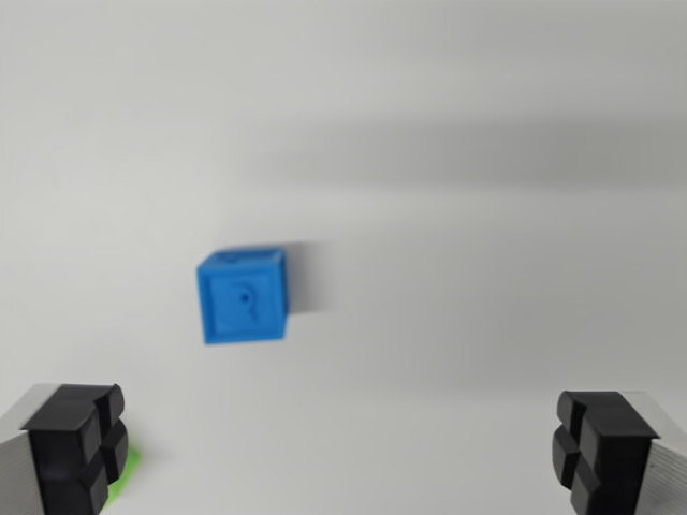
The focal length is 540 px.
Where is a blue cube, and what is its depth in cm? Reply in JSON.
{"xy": [242, 283], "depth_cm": 35.9}
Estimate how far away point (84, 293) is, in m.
0.403
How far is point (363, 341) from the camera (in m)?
0.419
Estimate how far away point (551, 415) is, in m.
0.438
